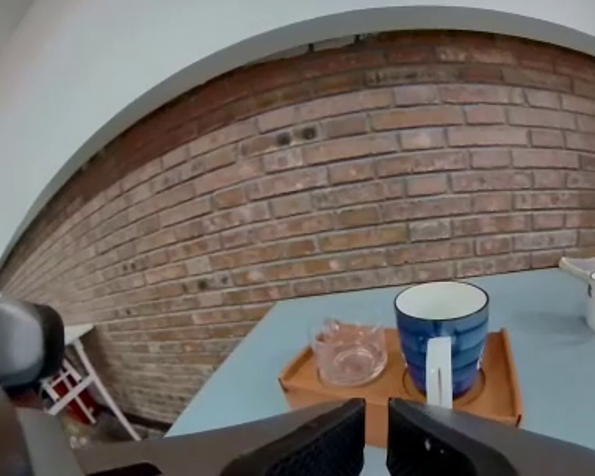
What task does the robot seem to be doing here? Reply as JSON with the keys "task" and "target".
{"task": "reaching toward items on a tray, possibly to pick one up", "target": "probably the blue mug"}
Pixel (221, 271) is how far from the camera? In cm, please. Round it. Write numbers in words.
seventy-eight centimetres
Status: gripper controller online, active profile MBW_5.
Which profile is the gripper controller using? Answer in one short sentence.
The active profile is MBW_5.
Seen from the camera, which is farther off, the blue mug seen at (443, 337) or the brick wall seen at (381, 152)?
the brick wall
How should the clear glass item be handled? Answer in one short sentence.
Grip it gently and keep it level, since glass can break or slip.
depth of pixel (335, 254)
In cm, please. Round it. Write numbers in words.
sixty-four centimetres
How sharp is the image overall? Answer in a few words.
A little soft, but readable.
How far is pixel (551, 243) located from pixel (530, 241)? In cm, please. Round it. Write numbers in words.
eight centimetres
